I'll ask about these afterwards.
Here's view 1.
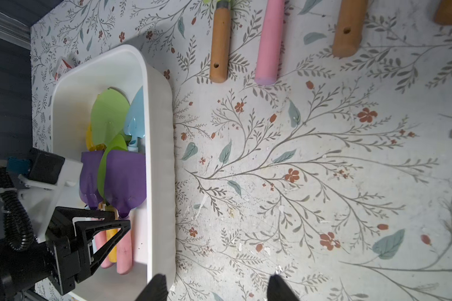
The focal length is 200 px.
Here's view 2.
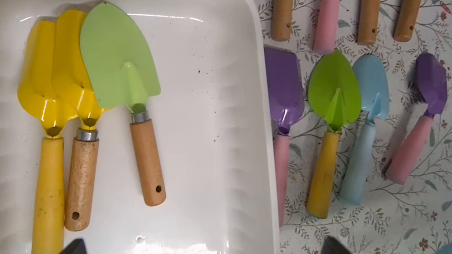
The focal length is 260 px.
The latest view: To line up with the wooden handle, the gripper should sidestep left.
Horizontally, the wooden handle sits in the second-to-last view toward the right.
